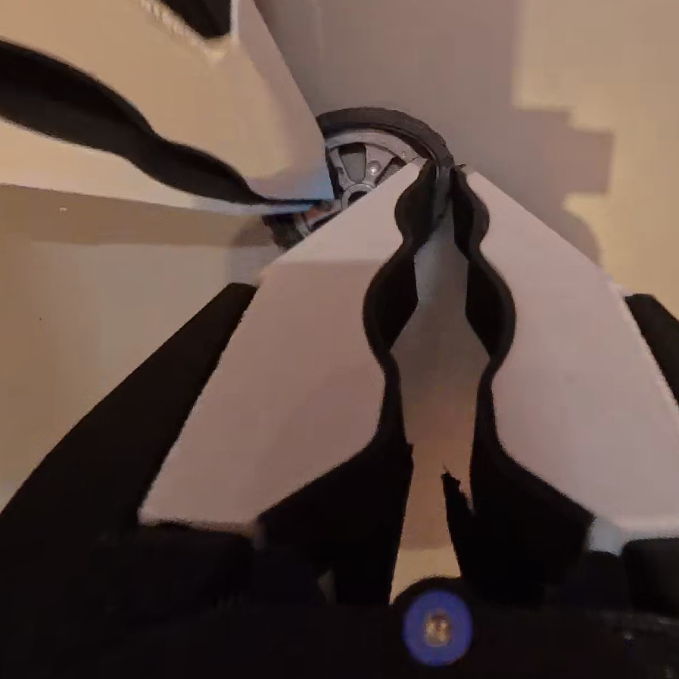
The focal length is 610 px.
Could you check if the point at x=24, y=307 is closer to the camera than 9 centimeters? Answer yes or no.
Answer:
No.
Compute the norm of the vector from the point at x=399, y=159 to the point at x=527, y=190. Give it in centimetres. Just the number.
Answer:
3.4
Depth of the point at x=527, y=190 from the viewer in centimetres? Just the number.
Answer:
14.8
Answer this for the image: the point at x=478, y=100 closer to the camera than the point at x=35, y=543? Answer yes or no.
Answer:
No.
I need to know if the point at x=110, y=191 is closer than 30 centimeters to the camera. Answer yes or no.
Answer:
Yes.
